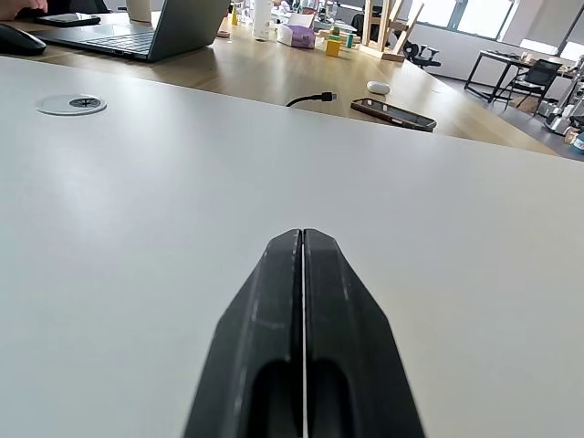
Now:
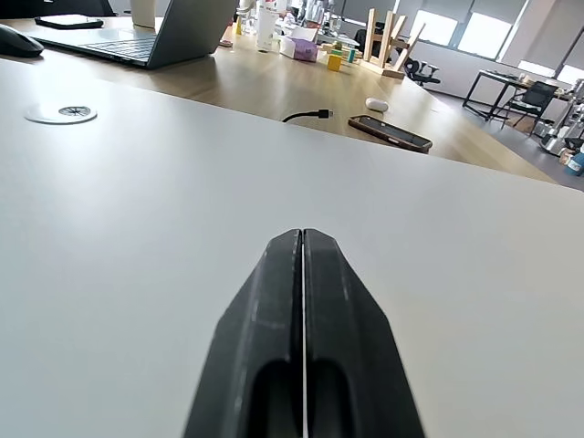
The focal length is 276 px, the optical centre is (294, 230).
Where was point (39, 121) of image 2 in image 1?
[51, 113]
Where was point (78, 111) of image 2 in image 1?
[88, 103]
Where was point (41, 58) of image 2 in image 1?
[44, 56]
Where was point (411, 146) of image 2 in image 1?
[416, 126]
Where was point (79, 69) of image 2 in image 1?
[83, 65]
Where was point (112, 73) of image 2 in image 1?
[116, 67]
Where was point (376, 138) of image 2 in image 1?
[379, 119]
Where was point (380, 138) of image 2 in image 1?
[384, 119]
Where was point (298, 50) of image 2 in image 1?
[296, 37]
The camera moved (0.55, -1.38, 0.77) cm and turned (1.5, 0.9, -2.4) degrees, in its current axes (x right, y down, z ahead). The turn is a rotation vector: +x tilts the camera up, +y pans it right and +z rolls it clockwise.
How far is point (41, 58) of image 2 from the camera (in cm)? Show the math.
In image 1: (44, 56)
Lens distortion: small
Corrected for the turn = (44, 56) rotated by (-1.5, -0.9, 2.4) degrees = (48, 53)
Disparity in x = 48 - 41 = 7 px, too small to triangulate
Depth by eye ≈ 44.7 cm
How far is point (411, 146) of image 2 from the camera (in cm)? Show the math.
In image 1: (416, 126)
Lens distortion: small
Corrected for the turn = (416, 126) rotated by (-1.5, -0.9, 2.4) degrees = (414, 140)
Disparity in y = 140 - 146 = -6 px, too small to triangulate
Depth by eye ≈ 49.9 cm
